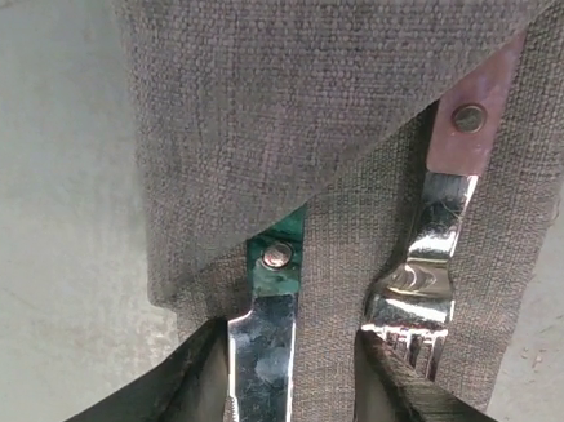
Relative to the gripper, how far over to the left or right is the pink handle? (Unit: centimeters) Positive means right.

+3.5

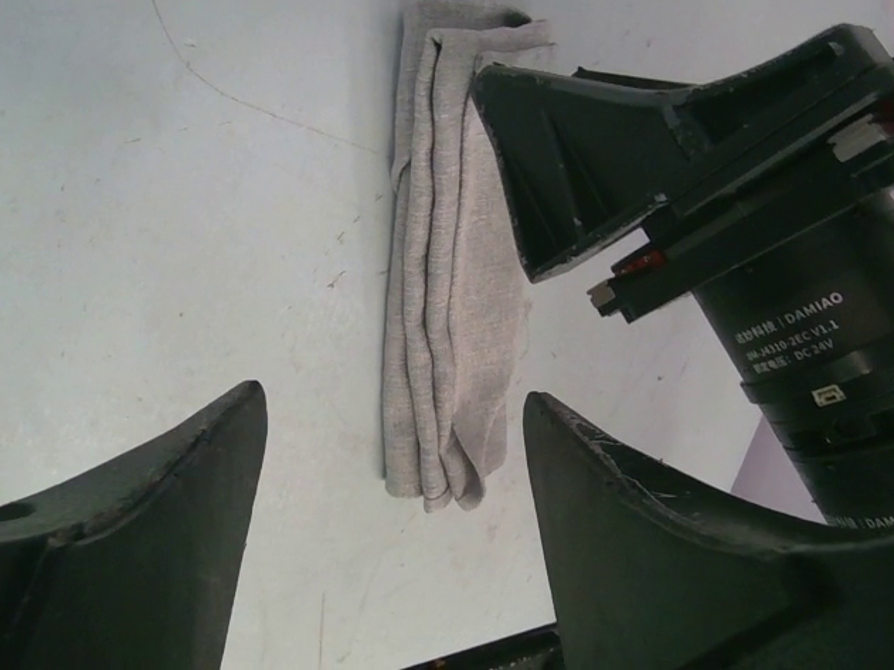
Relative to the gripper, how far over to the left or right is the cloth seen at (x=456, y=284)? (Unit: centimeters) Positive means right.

+3.0

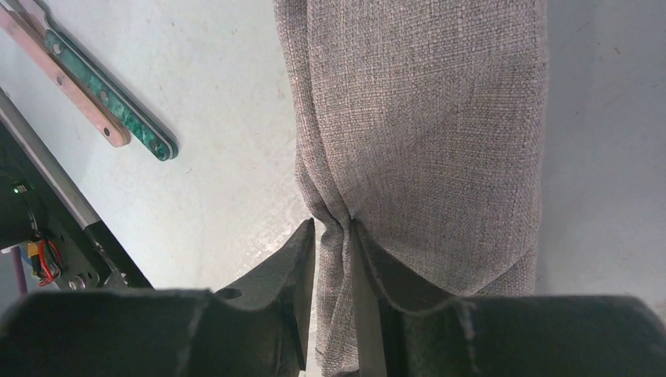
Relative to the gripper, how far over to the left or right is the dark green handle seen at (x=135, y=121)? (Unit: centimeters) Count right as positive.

-11.6

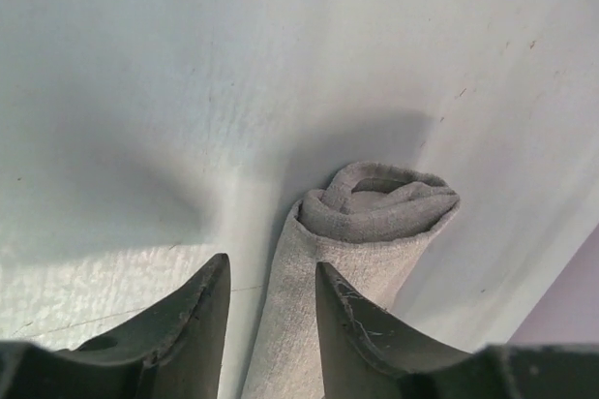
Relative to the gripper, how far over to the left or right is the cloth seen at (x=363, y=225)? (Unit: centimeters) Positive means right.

+3.5

